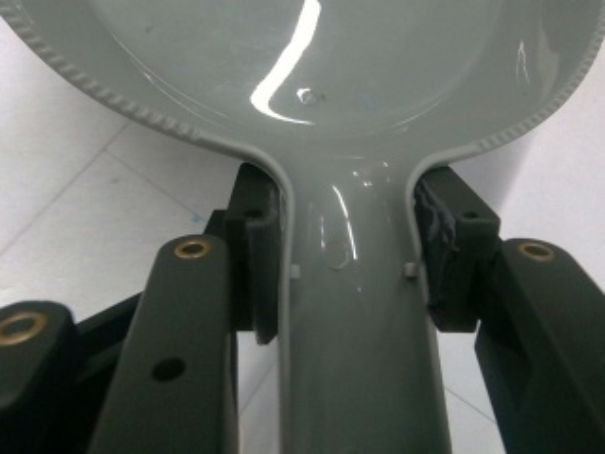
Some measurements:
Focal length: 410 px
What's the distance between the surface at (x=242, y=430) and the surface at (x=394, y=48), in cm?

13.1 centimeters

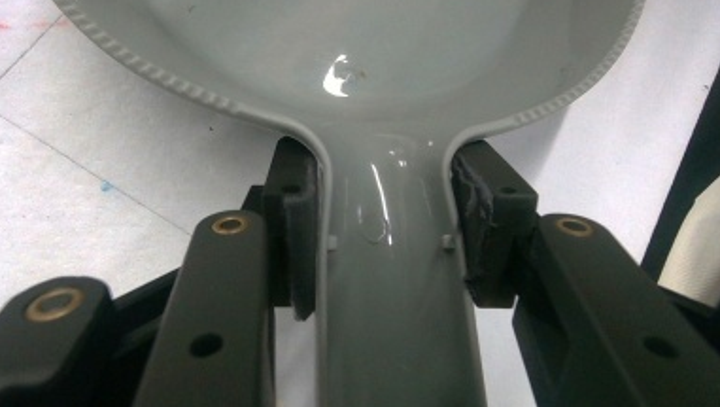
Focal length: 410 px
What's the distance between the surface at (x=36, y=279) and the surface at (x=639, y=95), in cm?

20.7 centimeters

